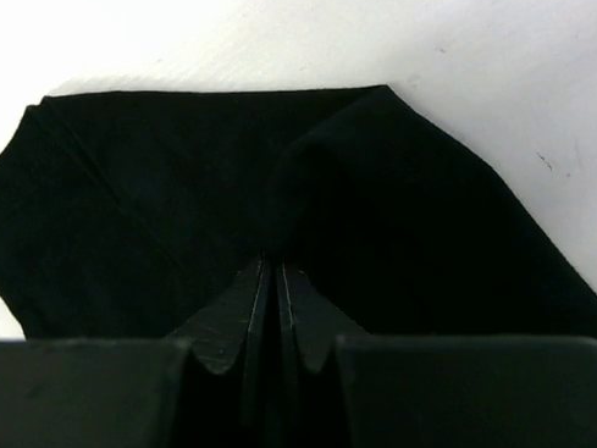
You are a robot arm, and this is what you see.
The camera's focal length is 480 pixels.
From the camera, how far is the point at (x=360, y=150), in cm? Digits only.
14.4

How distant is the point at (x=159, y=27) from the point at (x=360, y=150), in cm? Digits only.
7.8

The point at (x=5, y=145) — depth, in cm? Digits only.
16.5

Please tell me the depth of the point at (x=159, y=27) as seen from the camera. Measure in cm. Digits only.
15.3

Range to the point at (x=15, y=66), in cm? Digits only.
16.2

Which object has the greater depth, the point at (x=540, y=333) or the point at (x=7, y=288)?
point at (x=7, y=288)

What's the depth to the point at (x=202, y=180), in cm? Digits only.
15.2

